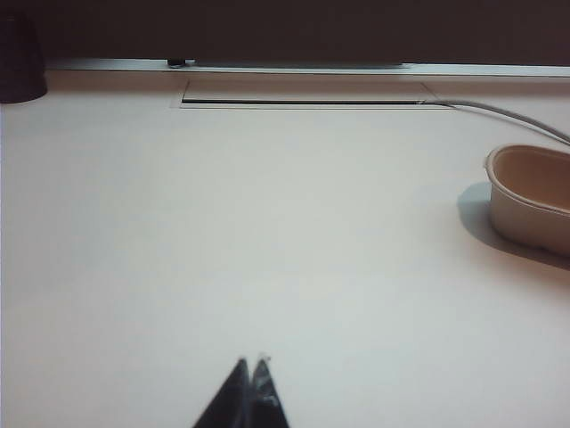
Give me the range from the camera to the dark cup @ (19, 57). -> 53.3cm
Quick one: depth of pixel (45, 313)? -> 26.4cm
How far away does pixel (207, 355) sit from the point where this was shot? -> 24.3cm
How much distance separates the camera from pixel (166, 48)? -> 64.0cm
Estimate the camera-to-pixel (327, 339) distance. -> 25.5cm
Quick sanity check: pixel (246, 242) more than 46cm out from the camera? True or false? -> false
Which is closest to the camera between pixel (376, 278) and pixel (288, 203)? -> pixel (376, 278)
